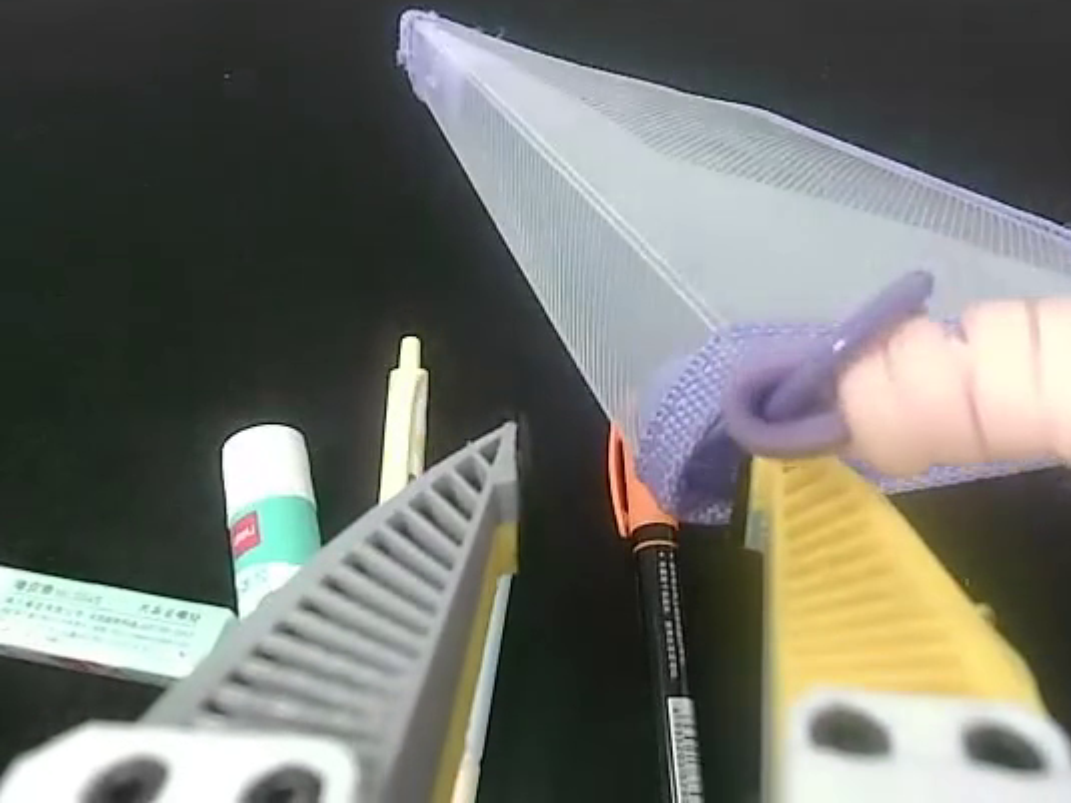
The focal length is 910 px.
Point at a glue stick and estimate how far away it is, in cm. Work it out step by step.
Pixel: (273, 503)
Edges: (226, 523), (315, 512)
Size in the image = √((315 - 226)² + (523 - 512)²) = 90 px
Actual size ≈ 2.1 cm
Depth = focal length × actual size / size in the image = 910 × 2.1 / 90 = 21.2 cm
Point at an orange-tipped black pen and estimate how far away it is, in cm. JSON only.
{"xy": [657, 623], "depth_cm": 22.3}
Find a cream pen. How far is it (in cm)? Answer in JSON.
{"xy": [399, 423], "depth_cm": 26.0}
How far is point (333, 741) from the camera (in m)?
0.079
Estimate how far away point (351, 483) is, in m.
0.254
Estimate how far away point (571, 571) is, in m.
0.237
